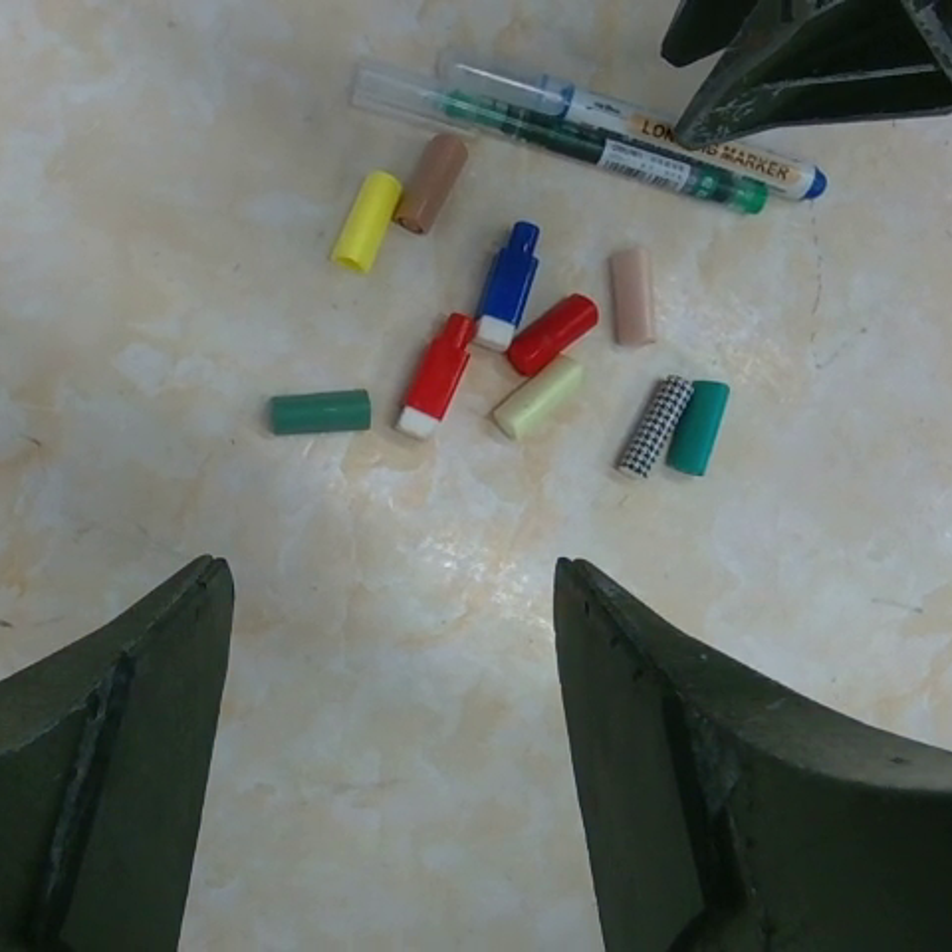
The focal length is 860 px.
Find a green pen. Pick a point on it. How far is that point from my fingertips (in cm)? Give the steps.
Where the fingertips would meet: pixel (390, 587), depth ≈ 14.9 cm
Green pen: pixel (403, 94), depth ≈ 27.7 cm
Forward = object depth - fingertip depth = 27.7 - 14.9 = 12.8 cm
Right of the fingertips ≈ 0.4 cm
Down from the fingertips ≈ -14.3 cm
Distance = sqrt(forward^2 + right^2 + down^2) = sqrt(12.8^2 + 0.4^2 + (-14.3)^2) = 19.2 cm
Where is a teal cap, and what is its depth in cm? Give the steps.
Location: (701, 421)
Edges: (683, 473), (714, 380)
Apparent span = sqrt((714 - 683)^2 + (473 - 380)^2) = 98 px
Actual span ≈ 3.2 cm
Depth = focal length * actual span / apparent span = 860 * 3.2 / 98 = 28.1 cm
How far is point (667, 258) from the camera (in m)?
0.29
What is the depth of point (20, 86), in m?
0.26
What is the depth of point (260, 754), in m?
0.27
